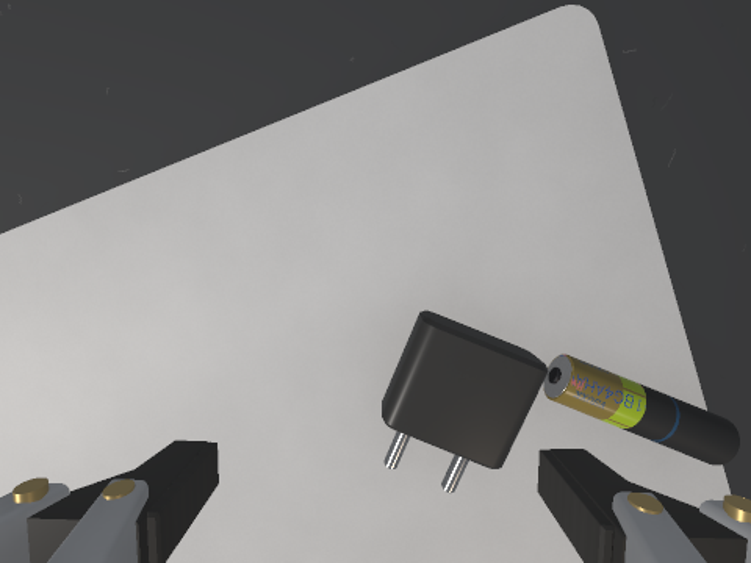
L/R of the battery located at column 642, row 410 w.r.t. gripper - Right.
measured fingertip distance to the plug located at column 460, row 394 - 32 millimetres.
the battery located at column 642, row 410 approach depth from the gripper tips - 23 millimetres.
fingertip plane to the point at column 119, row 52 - 41 millimetres.
